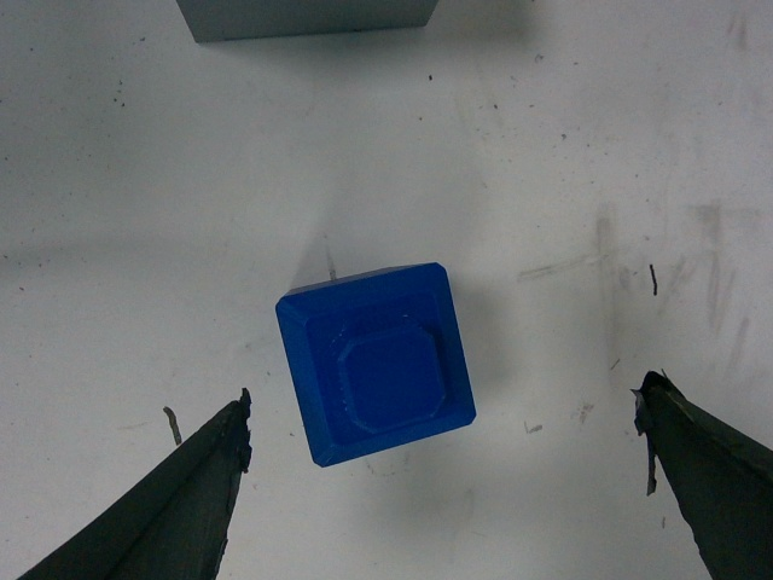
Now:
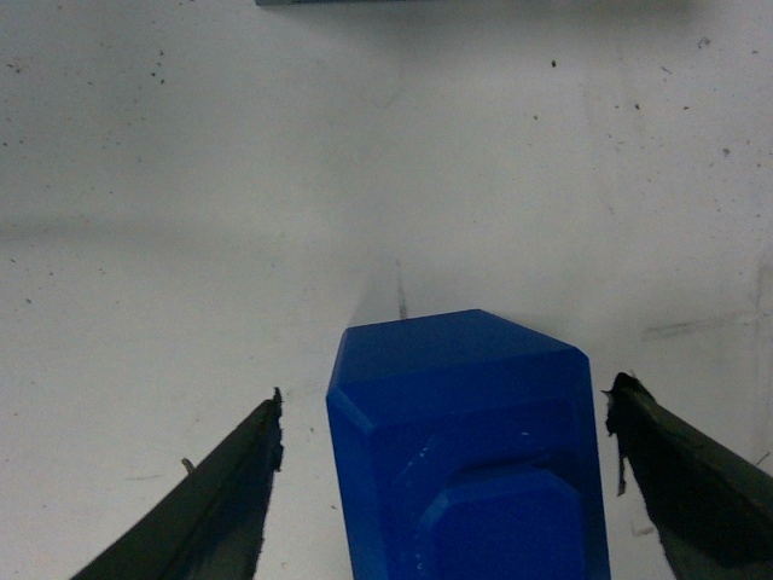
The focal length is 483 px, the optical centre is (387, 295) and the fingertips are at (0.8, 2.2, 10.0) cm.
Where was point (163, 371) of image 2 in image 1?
[143, 339]
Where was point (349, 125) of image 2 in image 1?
[277, 132]
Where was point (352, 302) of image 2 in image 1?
[291, 269]
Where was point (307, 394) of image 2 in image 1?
[262, 346]
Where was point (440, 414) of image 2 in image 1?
[349, 307]
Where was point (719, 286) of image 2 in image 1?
[570, 237]
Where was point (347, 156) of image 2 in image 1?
[278, 156]
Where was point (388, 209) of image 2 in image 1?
[314, 196]
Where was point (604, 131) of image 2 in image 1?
[473, 126]
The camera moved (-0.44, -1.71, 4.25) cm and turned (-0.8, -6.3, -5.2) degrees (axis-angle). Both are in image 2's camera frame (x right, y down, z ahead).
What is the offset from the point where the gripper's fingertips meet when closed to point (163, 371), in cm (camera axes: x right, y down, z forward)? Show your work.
In image 1: (143, 339)
Lens distortion: small
With the camera's turn undone = (143, 339) rotated by (0.8, 6.3, 5.2) degrees = (204, 311)
Disparity in y = 311 − 371 = -60 px
Pixels from centre = 311 − 295 = 16 px
Depth = (focal length × move down − pixels from centre × move ahead) / disparity = (483 × (-1.71) − 16 × 4.25) / (-60) = (-825.93 − 68) / (-60) = -893.93 / (-60) = 14.9 cm
Right of the camera = (x − centre x) × depth / focal length = (163 − 387) × 14.9 / 483 = -6.9 cm
Down from the camera = (y − centre y) × depth / focal length = (371 − 295) × 14.9 / 483 = 2.3 cm
Offset = (right, down, depth) − fingertips = (-6.9, 2.3, 14.9) − (0.8, 2.2, 10.0) = (-7.7, 0.1, 4.9) cm
Would the fingertips close on that exact spot? no
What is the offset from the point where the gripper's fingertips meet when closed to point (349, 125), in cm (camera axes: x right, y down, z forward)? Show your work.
In image 1: (277, 132)
Lens distortion: small
With the camera's turn undone = (277, 132) rotated by (0.8, 6.3, 5.2) degrees = (346, 120)
Disparity in y = 120 − 125 = -5 px, too small to triangulate
Depth ≈ 14.2 cm
Right of the camera = (x − centre x) × depth / focal length = (349 − 387) × 14.2 / 483 = -1.1 cm
Down from the camera = (y − centre y) × depth / focal length = (125 − 295) × 14.2 / 483 = -5.0 cm
Offset = (right, down, depth) − fingertips = (-1.1, -5.0, 14.2) − (0.8, 2.2, 10.0) = (-1.9, -7.2, 4.2) cm
Would the fingertips close on that exact spot? no
